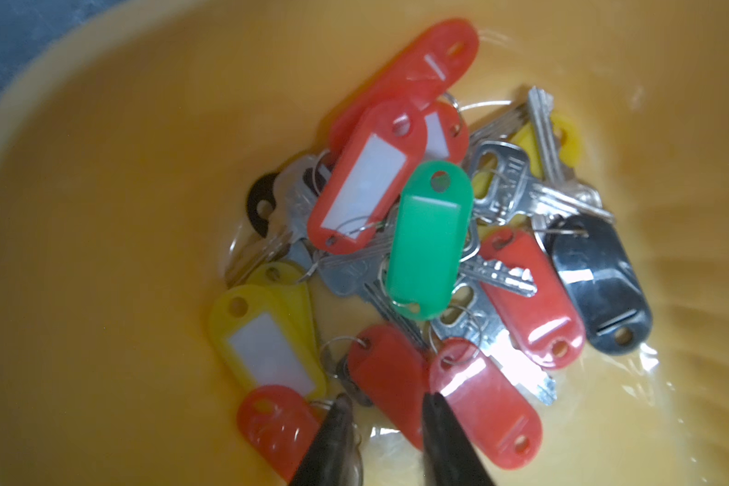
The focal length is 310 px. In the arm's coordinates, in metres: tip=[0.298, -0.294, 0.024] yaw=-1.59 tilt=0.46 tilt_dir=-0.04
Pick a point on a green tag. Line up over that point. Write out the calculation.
Green tag: at (426, 238)
Where the gripper would land: (387, 394)
Gap right in the picture: about 0.012 m
Gap up in the picture: about 0.047 m
Picture right, in the arm's axes = (cos(yaw), sin(yaw)) = (cos(-1.59), sin(-1.59)) = (-0.019, -1.000)
Picture up, in the arm's axes = (-sin(yaw), cos(yaw)) = (1.000, -0.019)
Move = gap right * picture right + gap up * picture up = 0.012 * (-0.019, -1.000) + 0.047 * (1.000, -0.019) = (0.047, -0.013) m
New position = tip + move = (0.298, -0.294) + (0.047, -0.013) = (0.345, -0.307) m
Distance to move = sqrt(0.047^2 + (-0.013)^2) = 0.049 m
Lined up before moving (within 0.02 m)? 0.049 >= 0.02, so no
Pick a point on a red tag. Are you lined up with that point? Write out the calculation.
Red tag: at (386, 368)
Where the gripper would land: (387, 394)
Gap right in the picture: about 0.000 m
Gap up in the picture: about 0.007 m
Picture right, in the arm's axes = (cos(yaw), sin(yaw)) = (cos(-1.59), sin(-1.59)) = (-0.019, -1.000)
Picture up, in the arm's axes = (-sin(yaw), cos(yaw)) = (1.000, -0.019)
Move = gap right * picture right + gap up * picture up = 0.000 * (-0.019, -1.000) + 0.007 * (1.000, -0.019) = (0.007, 0.000) m
New position = tip + move = (0.298, -0.294) + (0.007, 0.000) = (0.305, -0.294) m
Distance to move = sqrt(0.007^2 + 0.000^2) = 0.007 m
Lined up (within 0.02 m)? 0.007 < 0.02, so yes
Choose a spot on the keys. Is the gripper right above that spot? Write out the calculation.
Keys: at (503, 182)
Where the gripper would land: (387, 394)
Gap right in the picture: about 0.039 m
Gap up in the picture: about 0.065 m
Picture right, in the arm's axes = (cos(yaw), sin(yaw)) = (cos(-1.59), sin(-1.59)) = (-0.019, -1.000)
Picture up, in the arm's axes = (-sin(yaw), cos(yaw)) = (1.000, -0.019)
Move = gap right * picture right + gap up * picture up = 0.039 * (-0.019, -1.000) + 0.065 * (1.000, -0.019) = (0.064, -0.040) m
New position = tip + move = (0.298, -0.294) + (0.064, -0.040) = (0.362, -0.334) m
Distance to move = sqrt(0.064^2 + (-0.040)^2) = 0.075 m
Lined up (within 0.02 m)? 0.075 >= 0.02, so no
